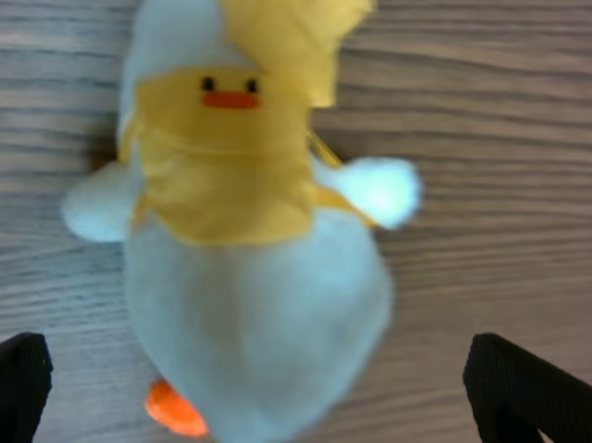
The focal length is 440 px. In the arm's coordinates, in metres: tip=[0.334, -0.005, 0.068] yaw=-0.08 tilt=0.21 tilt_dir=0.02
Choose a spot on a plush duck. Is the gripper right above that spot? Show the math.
Plush duck: pixel (241, 214)
Going straight down, the gripper lands at: (249, 358)
Error right in the image ~ 0.001 m
Error up in the image ~ 0.027 m
Image right, in the arm's axes = (cos(yaw), sin(yaw)) = (cos(-0.08), sin(-0.08)) = (0.997, -0.080)
Image up, in the arm's axes = (-sin(yaw), cos(yaw)) = (0.080, 0.997)
Move = error right * image right + error up * image up = 0.001 * (0.997, -0.080) + 0.027 * (0.080, 0.997) = (0.003, 0.027) m
New position = tip + move = (0.334, -0.005) + (0.003, 0.027) = (0.337, 0.022) m
Length of the move = sqrt(0.003**2 + 0.027**2) = 0.027 m
Lined up (within 0.02 m)? 0.027 >= 0.02, so no
